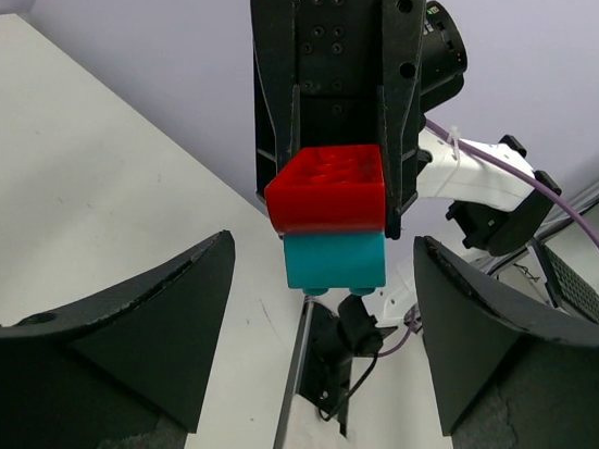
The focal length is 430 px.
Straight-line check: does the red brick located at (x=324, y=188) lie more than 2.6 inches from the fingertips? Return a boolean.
false
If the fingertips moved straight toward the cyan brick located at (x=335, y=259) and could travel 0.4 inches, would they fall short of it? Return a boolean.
true
